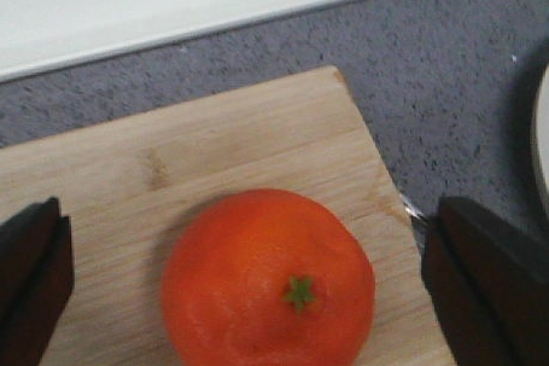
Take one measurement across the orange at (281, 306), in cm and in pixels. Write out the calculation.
True size ≈ 6.7 cm
Endpoints: (171, 251), (362, 346)
Size in the image = √((362 − 171)² + (346 − 251)²) = 213 px
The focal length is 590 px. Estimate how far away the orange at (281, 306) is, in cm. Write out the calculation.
Distance = focal length × true size ÷ size in the image = 590 × 6.7 ÷ 213 = 18.6 cm
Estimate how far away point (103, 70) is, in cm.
27.6
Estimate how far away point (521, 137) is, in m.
0.31
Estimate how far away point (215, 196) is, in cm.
24.4
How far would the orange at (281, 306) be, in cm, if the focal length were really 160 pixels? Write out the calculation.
Distance = focal length × true size ÷ size in the image = 160 × 6.7 ÷ 213 = 5.0 cm
